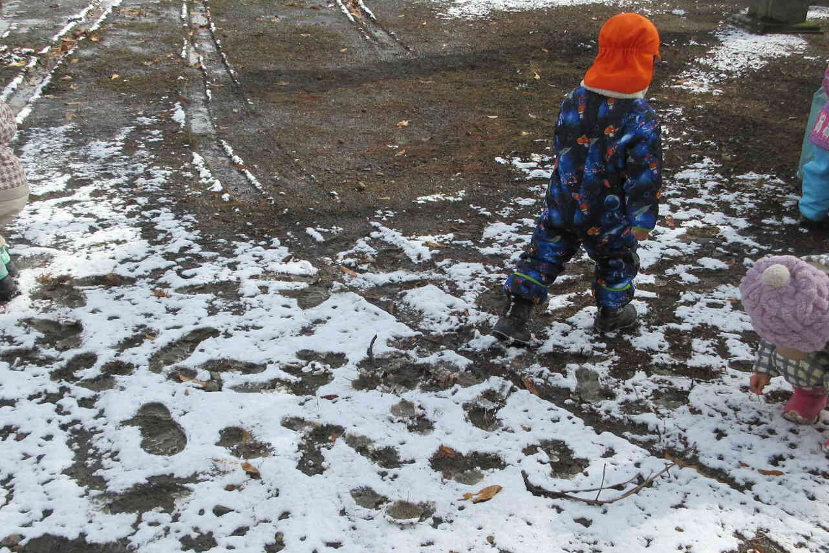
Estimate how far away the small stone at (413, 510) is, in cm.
241.4
